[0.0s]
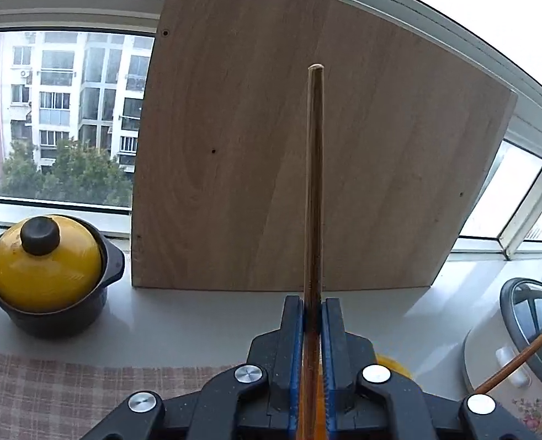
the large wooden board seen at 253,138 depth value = 385 millimetres
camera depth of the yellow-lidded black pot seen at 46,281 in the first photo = 303 millimetres
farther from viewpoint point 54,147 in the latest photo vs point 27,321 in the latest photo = point 54,147 in the latest photo
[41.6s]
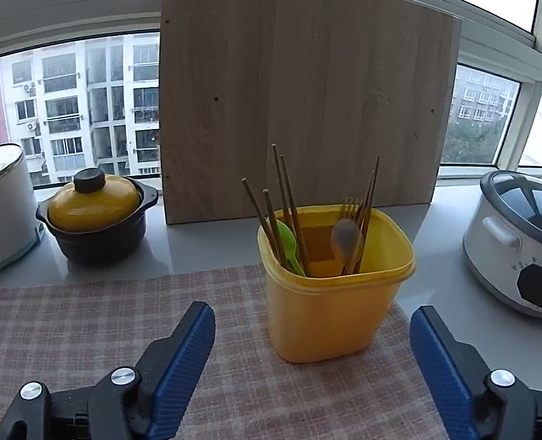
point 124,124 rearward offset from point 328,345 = 259 millimetres
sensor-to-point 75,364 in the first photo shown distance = 324 millimetres
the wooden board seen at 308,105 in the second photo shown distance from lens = 536 millimetres
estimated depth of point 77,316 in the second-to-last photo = 328 millimetres
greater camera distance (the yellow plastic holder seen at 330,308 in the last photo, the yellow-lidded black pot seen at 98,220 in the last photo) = the yellow-lidded black pot
